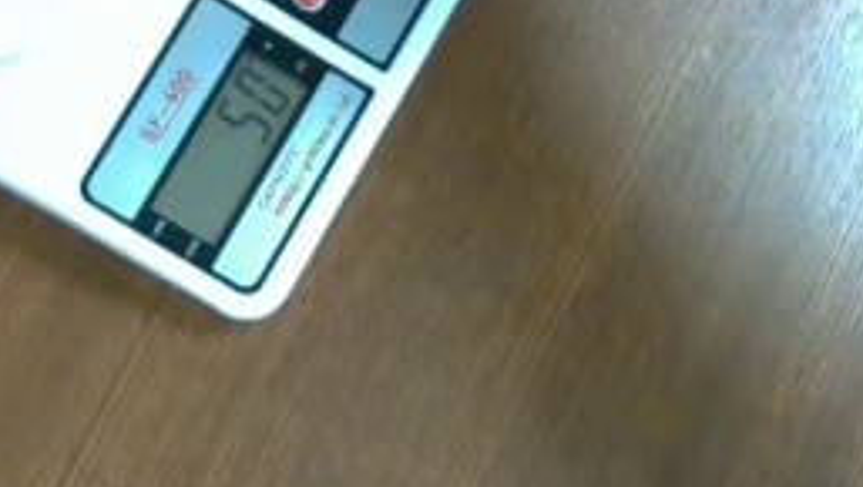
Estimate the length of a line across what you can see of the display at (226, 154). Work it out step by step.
True size ≈ 5.1 cm
Endpoints: (184, 227), (278, 68)
Size in the image = √((278 − 184)² + (227 − 68)²) = 185 px
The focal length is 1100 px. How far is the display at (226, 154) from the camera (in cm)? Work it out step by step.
Depth = focal length × true size ÷ size in the image = 1100 × 5.1 ÷ 185 = 30.3 cm
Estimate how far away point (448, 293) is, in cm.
31.2
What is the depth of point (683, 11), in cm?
32.0
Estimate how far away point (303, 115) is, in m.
0.30
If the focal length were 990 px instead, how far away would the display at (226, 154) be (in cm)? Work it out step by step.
Depth = focal length × true size ÷ size in the image = 990 × 5.1 ÷ 185 = 27.3 cm
